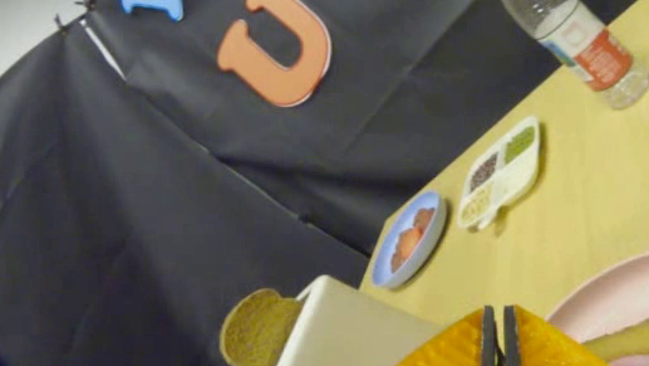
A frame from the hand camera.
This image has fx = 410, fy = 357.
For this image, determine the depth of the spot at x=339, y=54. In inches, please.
33.0 in
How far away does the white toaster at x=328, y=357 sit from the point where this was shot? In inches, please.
11.1 in
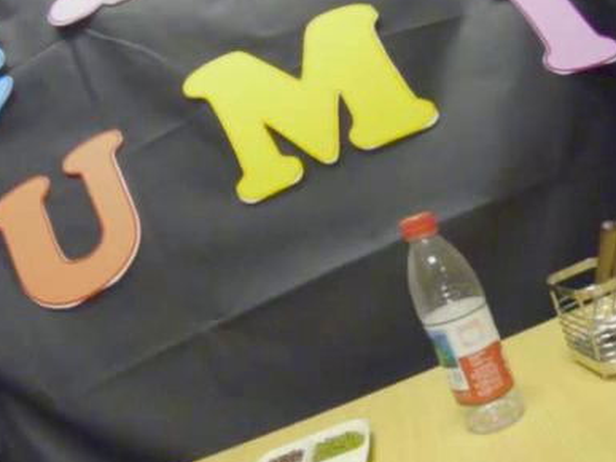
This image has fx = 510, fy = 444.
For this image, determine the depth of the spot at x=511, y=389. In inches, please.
16.3 in
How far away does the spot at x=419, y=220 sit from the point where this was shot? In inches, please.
17.1 in
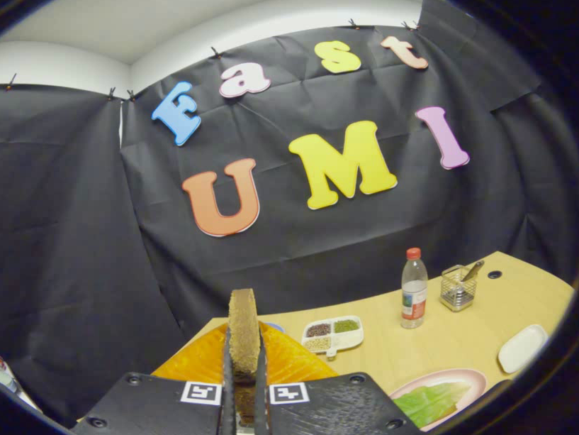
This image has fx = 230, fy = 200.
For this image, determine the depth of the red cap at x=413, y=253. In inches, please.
17.3 in
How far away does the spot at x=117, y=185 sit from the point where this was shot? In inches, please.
28.7 in
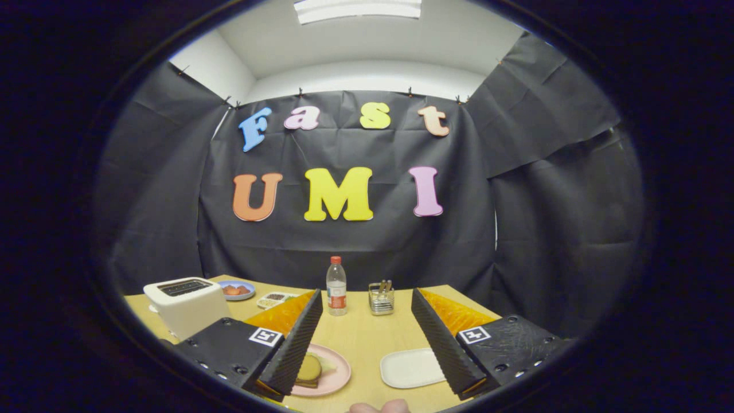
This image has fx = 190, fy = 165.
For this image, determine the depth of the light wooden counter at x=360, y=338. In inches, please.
13.8 in
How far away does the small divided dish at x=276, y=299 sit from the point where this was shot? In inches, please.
20.8 in
